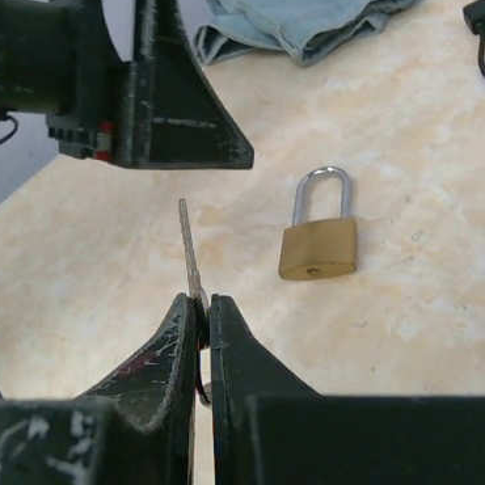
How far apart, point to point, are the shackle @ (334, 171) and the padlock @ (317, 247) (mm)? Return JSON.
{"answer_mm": 97}
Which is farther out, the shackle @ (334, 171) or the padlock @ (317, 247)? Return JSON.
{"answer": "shackle"}
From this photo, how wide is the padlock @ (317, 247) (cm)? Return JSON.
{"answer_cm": 4.9}
